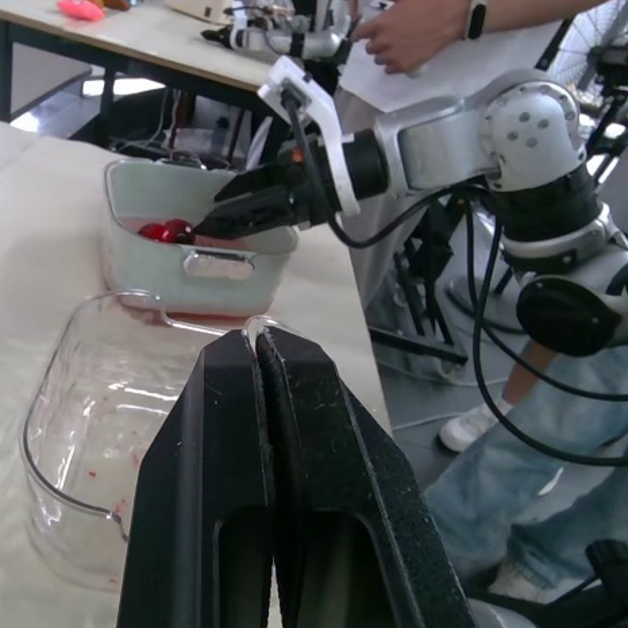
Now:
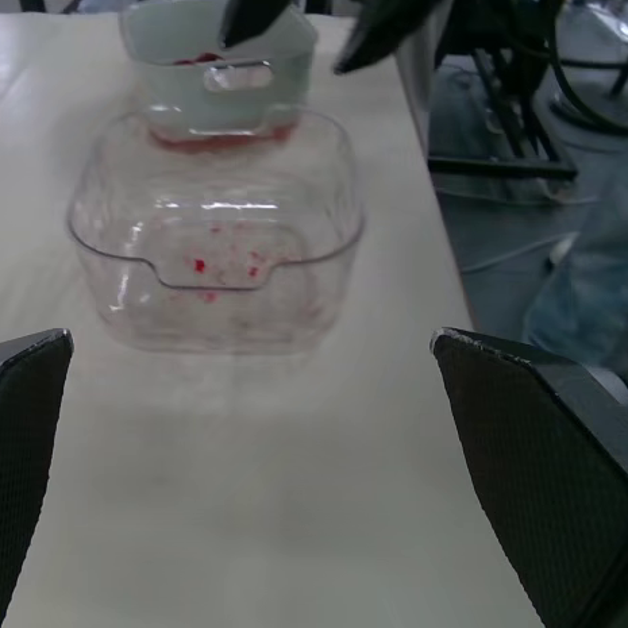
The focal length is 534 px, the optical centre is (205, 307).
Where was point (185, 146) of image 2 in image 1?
[150, 315]
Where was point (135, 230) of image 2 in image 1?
[84, 413]
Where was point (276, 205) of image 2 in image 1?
hidden
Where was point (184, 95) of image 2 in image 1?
[159, 268]
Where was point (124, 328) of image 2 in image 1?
[57, 554]
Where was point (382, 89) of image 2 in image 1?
[341, 288]
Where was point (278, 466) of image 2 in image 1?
out of view
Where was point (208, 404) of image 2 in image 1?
out of view
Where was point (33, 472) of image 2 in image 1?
on the gripper
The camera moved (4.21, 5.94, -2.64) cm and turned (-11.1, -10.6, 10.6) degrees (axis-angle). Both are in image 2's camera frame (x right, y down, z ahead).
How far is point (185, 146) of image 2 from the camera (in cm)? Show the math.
Match in image 1: (150, 315)
Lens distortion: small
With the camera's turn undone = (150, 315) rotated by (11.1, 10.6, -10.6) degrees = (241, 212)
Disparity in y = 212 - 146 = 66 px
Pixels from centre = 212 - 307 = -95 px
Depth = (focal length * move down - pixels from centre * move ahead) / disparity = (534 * 5.94 - (-95) * (-2.64)) / 66 = (3171.96 - 250.8) / 66 = 2921.16 / 66 = 44.3 cm
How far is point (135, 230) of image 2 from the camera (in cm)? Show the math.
Match in image 1: (84, 413)
Lens distortion: small
With the camera's turn undone = (84, 413) rotated by (11.1, 10.6, -10.6) degrees = (197, 318)
Disparity in y = 318 - 230 = 88 px
Pixels from centre = 318 - 307 = 11 px
Depth = (focal length * move down - pixels from centre * move ahead) / disparity = (534 * 5.94 - 11 * (-2.64)) / 88 = (3171.96 - (-29.04)) / 88 = 3201 / 88 = 36.4 cm
